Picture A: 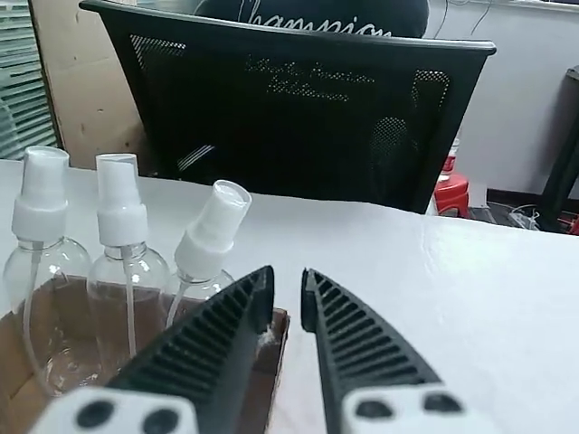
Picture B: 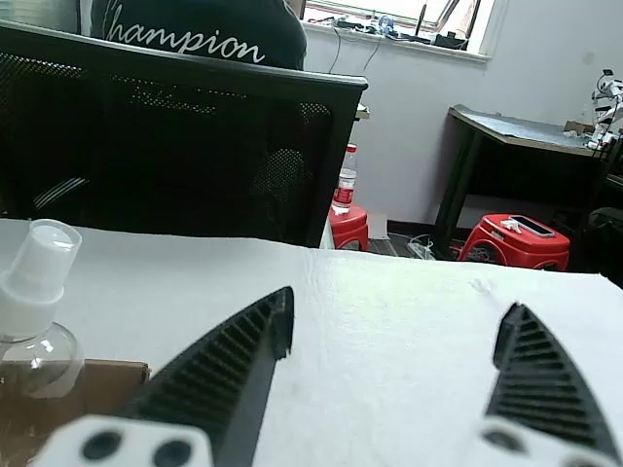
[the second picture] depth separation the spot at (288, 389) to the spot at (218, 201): 26 cm.
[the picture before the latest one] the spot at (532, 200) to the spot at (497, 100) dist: 54 cm.
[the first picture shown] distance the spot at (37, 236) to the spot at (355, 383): 18 cm.
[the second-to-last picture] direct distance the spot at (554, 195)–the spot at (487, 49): 178 cm.
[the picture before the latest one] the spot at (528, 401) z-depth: 27 cm.
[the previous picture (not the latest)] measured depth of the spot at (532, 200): 205 cm.
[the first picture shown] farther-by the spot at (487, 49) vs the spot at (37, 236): 21 cm.
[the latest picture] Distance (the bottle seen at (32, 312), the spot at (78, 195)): 43 cm.
